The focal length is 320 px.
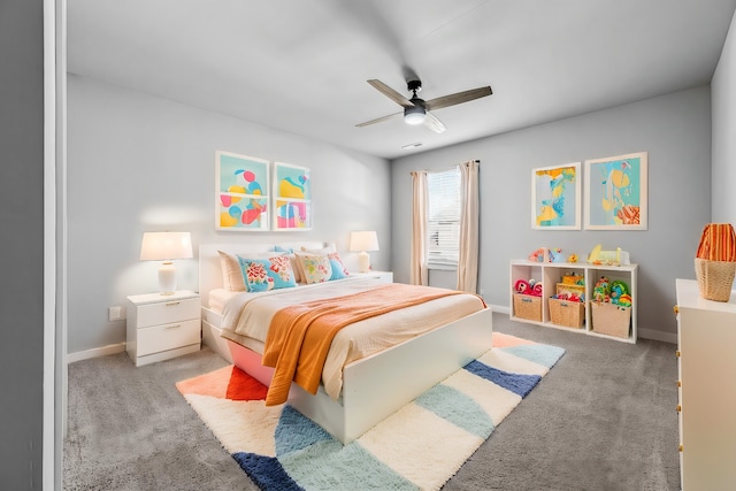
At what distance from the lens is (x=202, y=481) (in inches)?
57.5

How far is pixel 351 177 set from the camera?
16.8ft

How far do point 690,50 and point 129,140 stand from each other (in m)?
4.76

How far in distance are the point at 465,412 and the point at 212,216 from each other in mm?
3101

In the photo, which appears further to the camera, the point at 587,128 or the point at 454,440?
the point at 587,128

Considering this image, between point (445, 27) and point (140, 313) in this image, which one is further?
point (140, 313)

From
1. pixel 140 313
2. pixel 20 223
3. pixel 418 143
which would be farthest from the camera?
pixel 418 143

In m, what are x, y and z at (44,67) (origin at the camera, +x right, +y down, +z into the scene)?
(-0.38, -0.21, 0.38)

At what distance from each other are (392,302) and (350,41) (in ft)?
6.33

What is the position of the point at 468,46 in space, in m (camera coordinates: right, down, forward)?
(0.74, -1.47, 2.38)

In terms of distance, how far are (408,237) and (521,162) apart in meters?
2.14

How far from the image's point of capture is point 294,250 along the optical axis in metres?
4.13

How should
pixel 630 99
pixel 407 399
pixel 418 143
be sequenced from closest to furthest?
pixel 407 399
pixel 630 99
pixel 418 143

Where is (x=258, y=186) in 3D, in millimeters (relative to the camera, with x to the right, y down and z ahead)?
(-1335, -713, 3908)

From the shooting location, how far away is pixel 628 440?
173 cm

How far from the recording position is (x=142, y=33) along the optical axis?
2.21m

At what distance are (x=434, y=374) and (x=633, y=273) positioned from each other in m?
2.42

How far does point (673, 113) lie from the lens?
10.5 ft

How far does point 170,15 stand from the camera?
6.66ft

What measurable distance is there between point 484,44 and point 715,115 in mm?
2183

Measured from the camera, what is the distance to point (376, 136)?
444cm

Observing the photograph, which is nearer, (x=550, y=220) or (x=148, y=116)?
(x=148, y=116)

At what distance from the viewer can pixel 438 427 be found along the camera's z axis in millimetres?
1834
